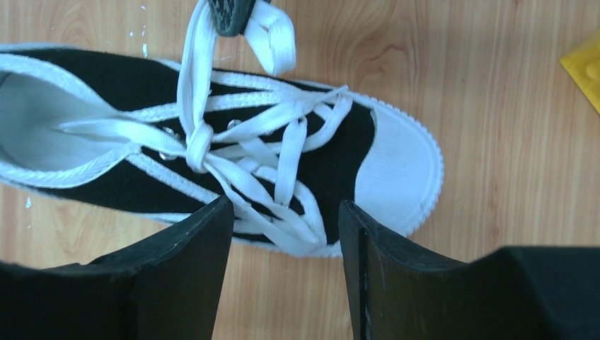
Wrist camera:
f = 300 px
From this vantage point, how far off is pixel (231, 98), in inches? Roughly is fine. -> 5
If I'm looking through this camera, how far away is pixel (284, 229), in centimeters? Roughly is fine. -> 15
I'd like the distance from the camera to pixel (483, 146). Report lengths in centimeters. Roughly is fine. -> 19
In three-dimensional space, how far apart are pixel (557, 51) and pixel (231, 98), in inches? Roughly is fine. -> 8
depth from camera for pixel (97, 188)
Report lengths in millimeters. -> 128
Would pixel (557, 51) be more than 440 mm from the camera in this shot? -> No.
